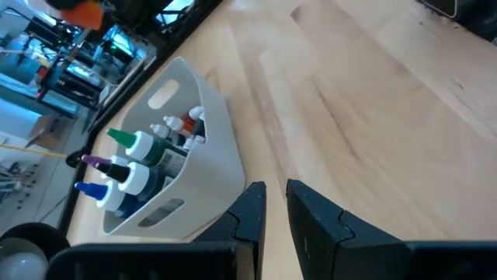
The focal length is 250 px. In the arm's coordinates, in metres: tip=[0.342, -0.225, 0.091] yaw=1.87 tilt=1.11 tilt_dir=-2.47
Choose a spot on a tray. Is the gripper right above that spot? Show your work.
Tray: pixel (203, 168)
Where the gripper would land: (350, 238)
Gap right in the image: about -0.090 m
Gap up in the image: about 0.060 m
Image right, in the arm's axes = (cos(yaw), sin(yaw)) = (cos(1.87), sin(1.87)) = (-0.295, 0.956)
Image up, in the arm's axes = (-sin(yaw), cos(yaw)) = (-0.956, -0.295)
Move = gap right * image right + gap up * image up = -0.090 * (-0.295, 0.956) + 0.060 * (-0.956, -0.295) = (-0.031, -0.104) m
Target = tip + move = (0.342, -0.225) + (-0.031, -0.104) = (0.311, -0.329) m
Length of the move = sqrt((-0.031)^2 + (-0.104)^2) = 0.109 m
Lined up (within 0.02 m)? 0.109 >= 0.02, so no
